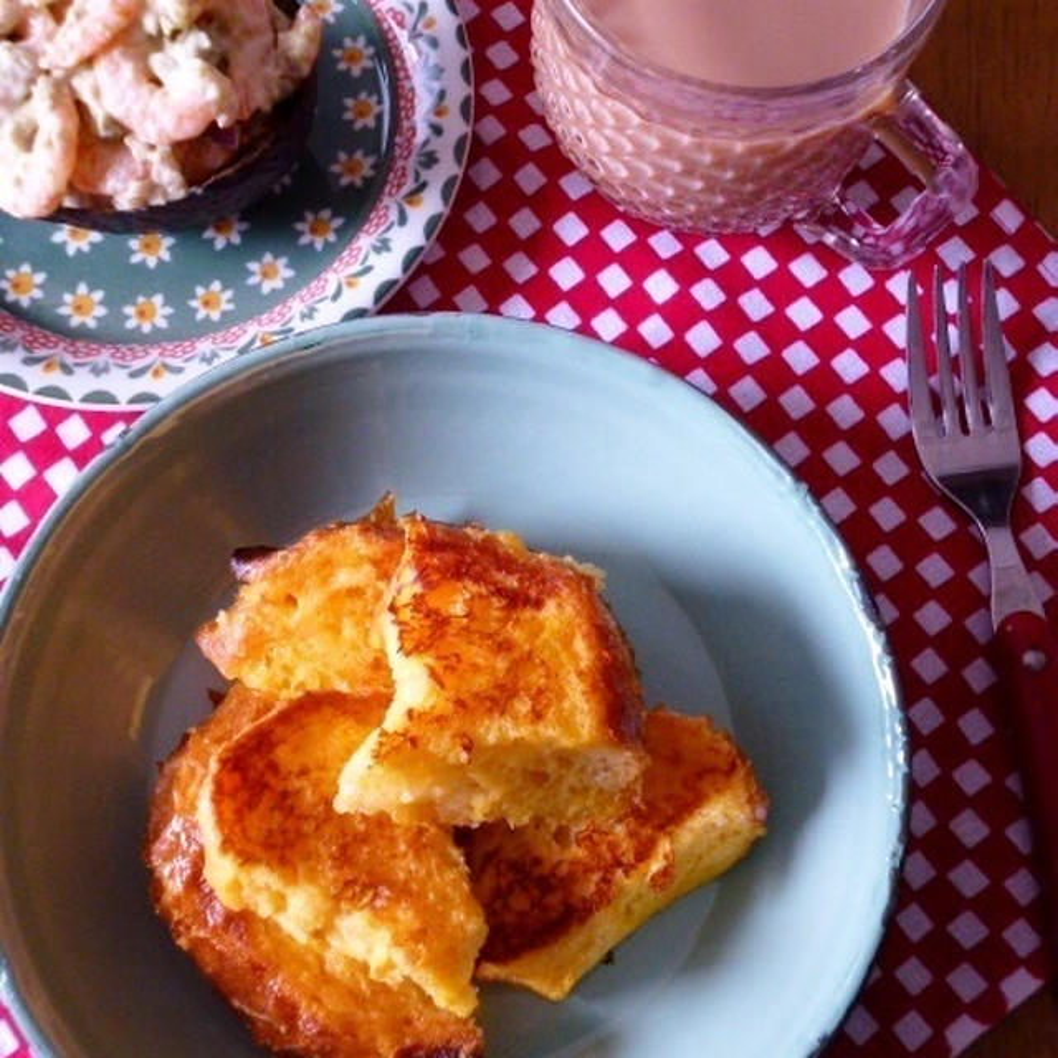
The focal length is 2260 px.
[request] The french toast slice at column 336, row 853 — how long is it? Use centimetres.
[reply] About 8.6 cm, I think.
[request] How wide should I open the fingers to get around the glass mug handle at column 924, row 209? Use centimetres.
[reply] Best guess: 3.0 cm.
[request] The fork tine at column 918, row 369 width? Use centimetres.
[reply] Approximately 0.4 cm.
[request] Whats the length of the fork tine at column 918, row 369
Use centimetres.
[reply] About 4.1 cm, I think.
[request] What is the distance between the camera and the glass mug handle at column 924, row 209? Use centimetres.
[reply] Around 55.0 cm.
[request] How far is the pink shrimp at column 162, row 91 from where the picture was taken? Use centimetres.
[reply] Its depth is about 53.5 cm.
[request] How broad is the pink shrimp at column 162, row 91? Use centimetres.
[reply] About 2.1 cm across.
